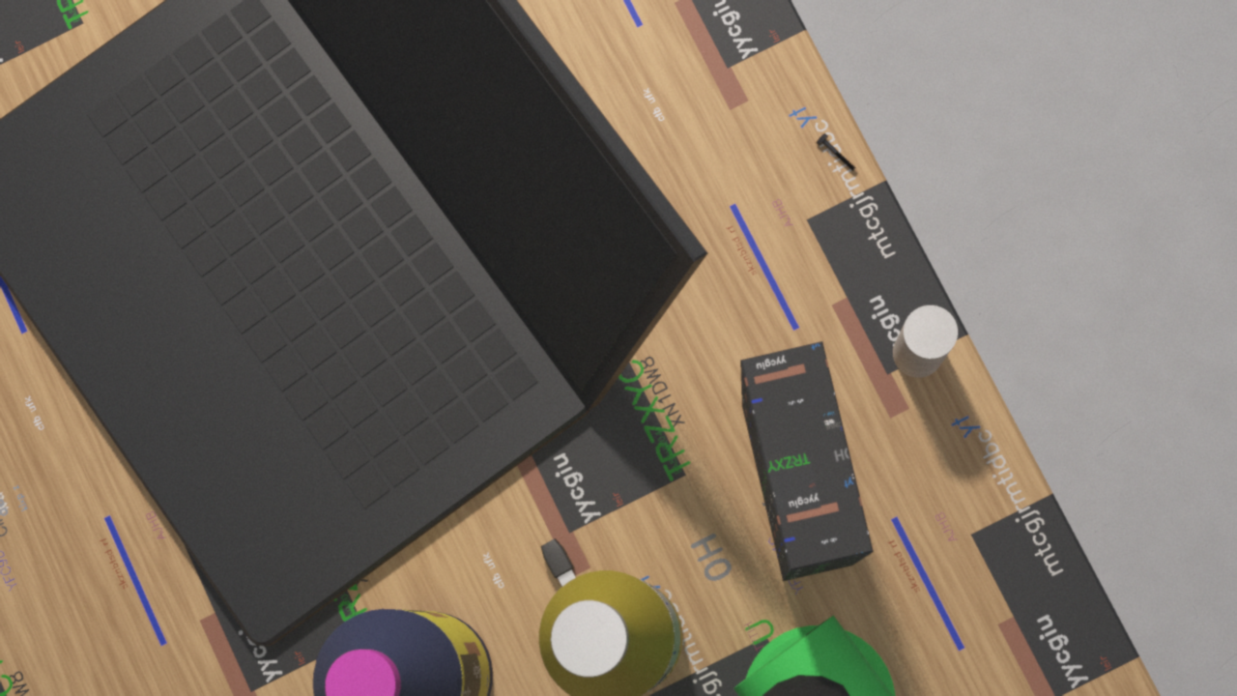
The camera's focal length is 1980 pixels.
The z-distance from the camera to the cylinder at 925,341 is 96 cm.
The real-world distance between the plug at 558,561 and the cylinder at 925,341 is approximately 22 cm.
Of the laptop at 330,270 and the box at 803,461, the camera is closer to the box.
